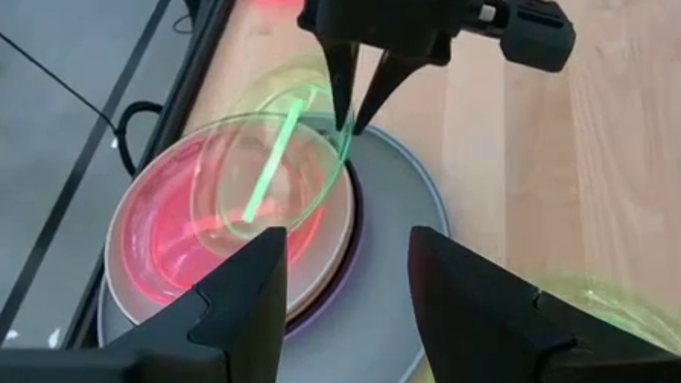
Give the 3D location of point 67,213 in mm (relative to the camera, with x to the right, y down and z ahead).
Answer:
(-1001, 81, 1738)

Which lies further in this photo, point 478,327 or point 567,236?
point 567,236

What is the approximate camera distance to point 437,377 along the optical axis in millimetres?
96

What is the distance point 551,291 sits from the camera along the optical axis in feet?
1.038

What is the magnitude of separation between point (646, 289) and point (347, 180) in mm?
192

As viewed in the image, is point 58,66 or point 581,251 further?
point 58,66

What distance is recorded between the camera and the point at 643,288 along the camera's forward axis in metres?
0.304

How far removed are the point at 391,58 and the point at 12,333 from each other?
5.798ft

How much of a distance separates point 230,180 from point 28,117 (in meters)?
2.196

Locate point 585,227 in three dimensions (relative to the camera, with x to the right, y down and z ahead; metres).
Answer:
(0.158, 0.023, 0.331)

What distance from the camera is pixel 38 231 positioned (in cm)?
173.4

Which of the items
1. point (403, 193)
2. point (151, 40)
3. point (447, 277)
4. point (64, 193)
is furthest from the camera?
point (151, 40)

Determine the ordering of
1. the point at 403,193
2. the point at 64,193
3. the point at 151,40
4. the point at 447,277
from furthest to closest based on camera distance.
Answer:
the point at 151,40 > the point at 64,193 > the point at 403,193 > the point at 447,277

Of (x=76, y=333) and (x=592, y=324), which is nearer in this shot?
(x=592, y=324)

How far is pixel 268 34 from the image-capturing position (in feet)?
1.710

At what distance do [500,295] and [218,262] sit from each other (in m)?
0.292

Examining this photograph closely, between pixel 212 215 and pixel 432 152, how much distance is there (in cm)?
17.8

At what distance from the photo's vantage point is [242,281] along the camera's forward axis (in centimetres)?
7.7

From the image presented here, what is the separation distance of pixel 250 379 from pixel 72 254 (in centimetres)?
182.5

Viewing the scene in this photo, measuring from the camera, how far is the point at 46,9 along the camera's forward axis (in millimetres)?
2558

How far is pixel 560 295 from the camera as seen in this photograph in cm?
31.4

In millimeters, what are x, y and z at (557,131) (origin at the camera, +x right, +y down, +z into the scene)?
(159, -45, 372)

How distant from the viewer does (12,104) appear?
2.198 metres
